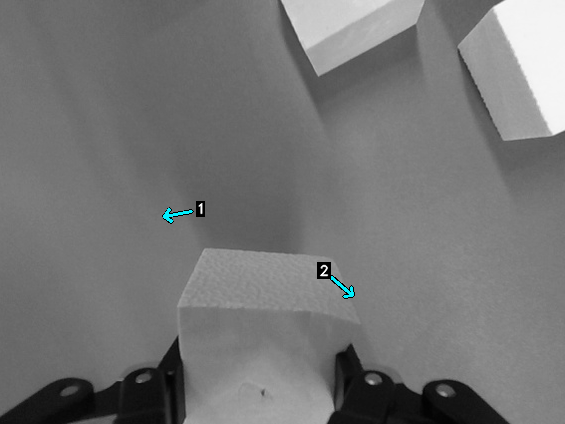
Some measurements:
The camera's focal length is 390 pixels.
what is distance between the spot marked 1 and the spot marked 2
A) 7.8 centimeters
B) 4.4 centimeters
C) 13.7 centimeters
C)

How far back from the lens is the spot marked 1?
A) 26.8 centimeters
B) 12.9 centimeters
A)

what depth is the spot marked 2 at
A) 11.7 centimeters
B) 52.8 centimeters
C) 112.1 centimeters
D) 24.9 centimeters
D)

